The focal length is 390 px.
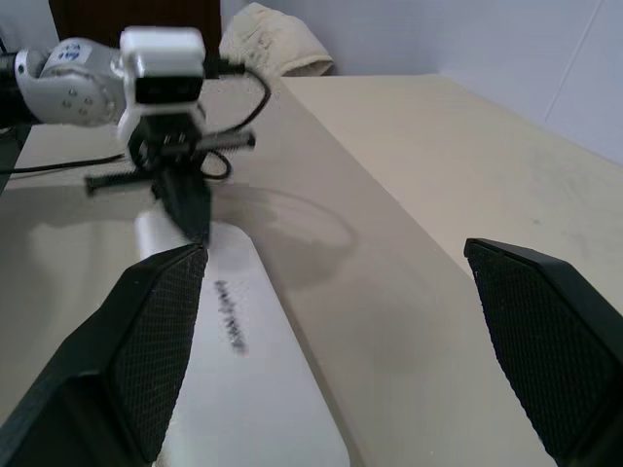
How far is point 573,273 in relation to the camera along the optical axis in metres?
0.072

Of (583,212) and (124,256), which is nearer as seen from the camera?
(124,256)

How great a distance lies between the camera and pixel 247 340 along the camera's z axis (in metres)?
0.244

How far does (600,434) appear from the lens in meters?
0.059

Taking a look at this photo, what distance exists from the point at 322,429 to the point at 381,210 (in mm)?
262

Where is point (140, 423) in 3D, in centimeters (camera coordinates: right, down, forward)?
(-2.7, 3.2, 6.3)

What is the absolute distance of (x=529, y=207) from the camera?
1.517 ft

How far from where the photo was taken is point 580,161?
587mm

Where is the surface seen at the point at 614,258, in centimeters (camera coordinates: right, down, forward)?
(31.5, 2.6, 38.7)

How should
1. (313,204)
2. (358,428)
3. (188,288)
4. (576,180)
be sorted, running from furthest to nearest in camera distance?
(576,180) → (313,204) → (358,428) → (188,288)

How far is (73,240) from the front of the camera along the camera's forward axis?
331 mm

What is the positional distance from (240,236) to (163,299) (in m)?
0.257

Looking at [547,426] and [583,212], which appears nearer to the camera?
[547,426]

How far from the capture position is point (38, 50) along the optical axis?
31.2 cm

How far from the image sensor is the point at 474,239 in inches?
3.74

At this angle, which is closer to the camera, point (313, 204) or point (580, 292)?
point (580, 292)

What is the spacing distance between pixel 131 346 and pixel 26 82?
33.7 cm

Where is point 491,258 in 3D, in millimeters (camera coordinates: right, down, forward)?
(43, 6, 88)

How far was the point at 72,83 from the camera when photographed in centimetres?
30.1

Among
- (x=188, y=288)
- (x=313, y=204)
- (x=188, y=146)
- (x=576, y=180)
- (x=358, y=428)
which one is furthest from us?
(x=576, y=180)

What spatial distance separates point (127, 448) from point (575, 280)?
84 millimetres
